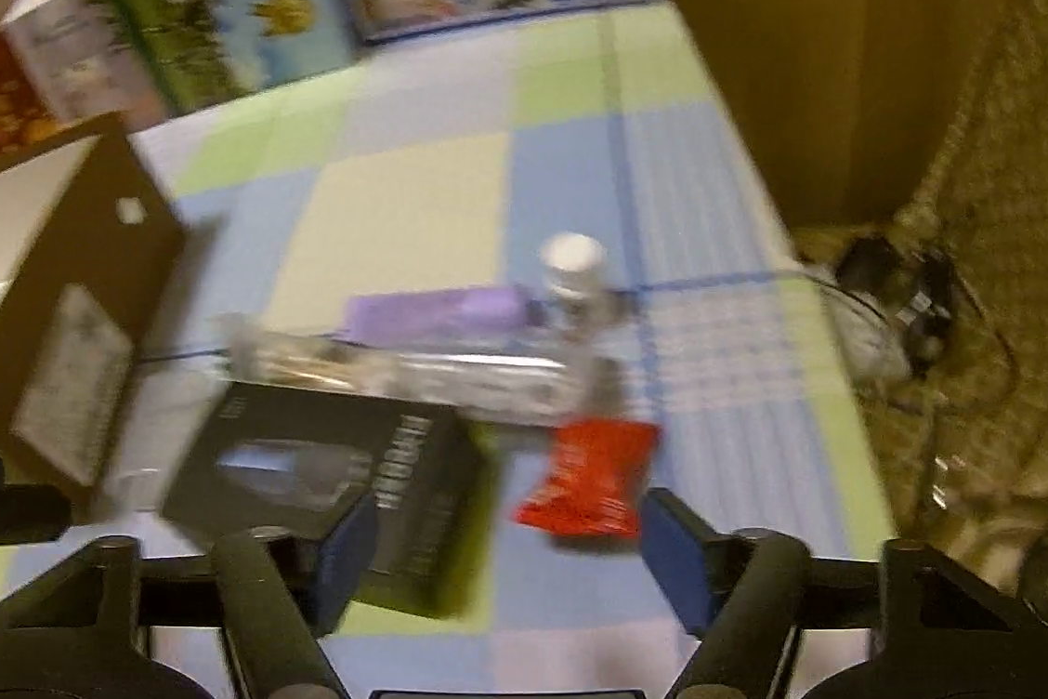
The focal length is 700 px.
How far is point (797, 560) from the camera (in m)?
0.085
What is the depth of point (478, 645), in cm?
25.5
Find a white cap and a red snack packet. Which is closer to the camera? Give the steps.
White cap: at (572, 259), depth ≈ 32.3 cm
Red snack packet: at (598, 456), depth ≈ 26.9 cm
Compare the depths: 26.9 < 32.3
Closer to the camera: red snack packet
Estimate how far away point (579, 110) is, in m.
0.482
